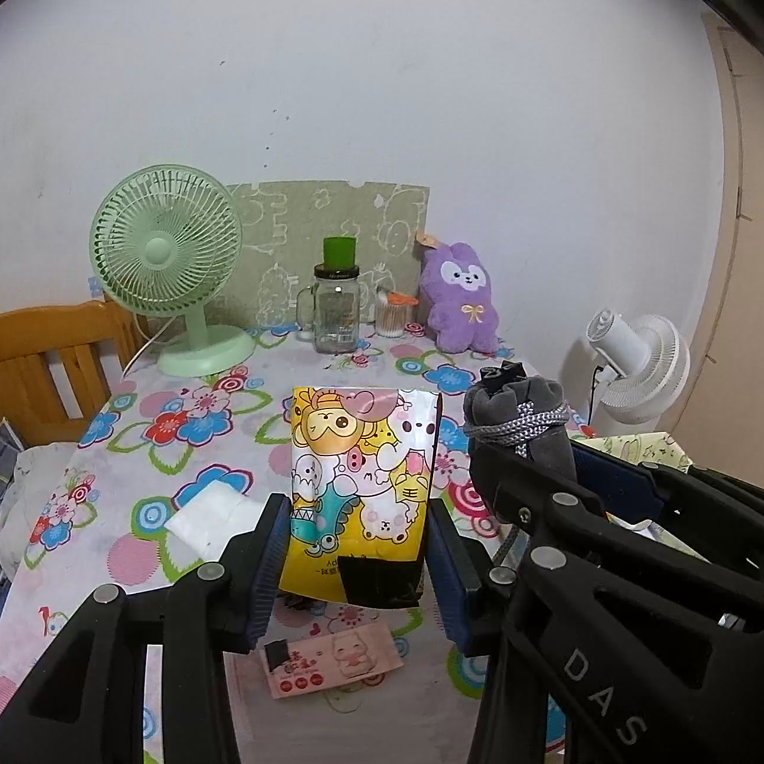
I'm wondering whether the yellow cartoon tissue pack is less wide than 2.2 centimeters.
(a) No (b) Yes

a

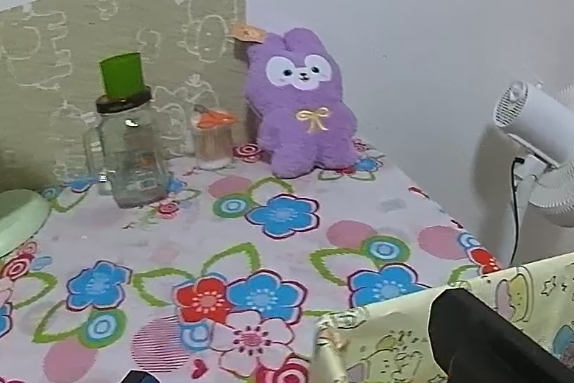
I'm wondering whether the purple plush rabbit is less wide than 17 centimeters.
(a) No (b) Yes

b

